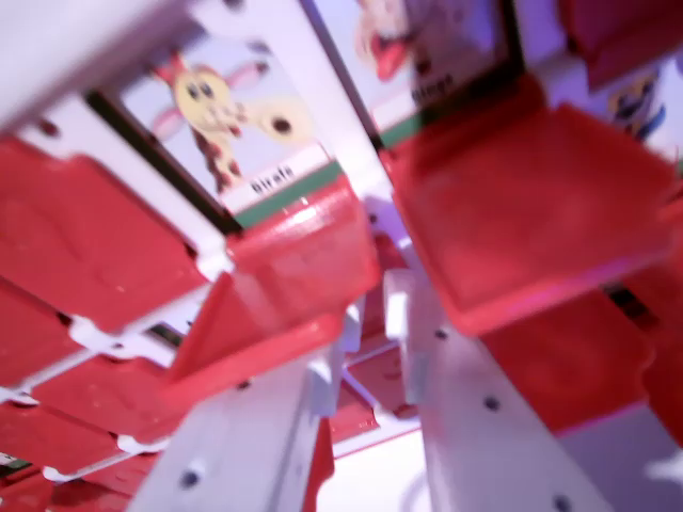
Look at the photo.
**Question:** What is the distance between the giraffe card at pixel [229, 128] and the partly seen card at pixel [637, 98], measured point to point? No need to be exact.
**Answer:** 7 cm

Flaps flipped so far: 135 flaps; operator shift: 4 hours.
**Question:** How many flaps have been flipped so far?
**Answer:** 135 flaps

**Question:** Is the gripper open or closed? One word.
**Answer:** Open

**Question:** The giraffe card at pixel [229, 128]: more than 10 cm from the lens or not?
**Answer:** no

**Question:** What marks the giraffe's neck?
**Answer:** The giraffe's neck has brown spots.

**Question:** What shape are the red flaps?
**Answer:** The red flaps are roughly rectangular.

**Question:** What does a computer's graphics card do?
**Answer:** It processes and produces the images shown on the screen.

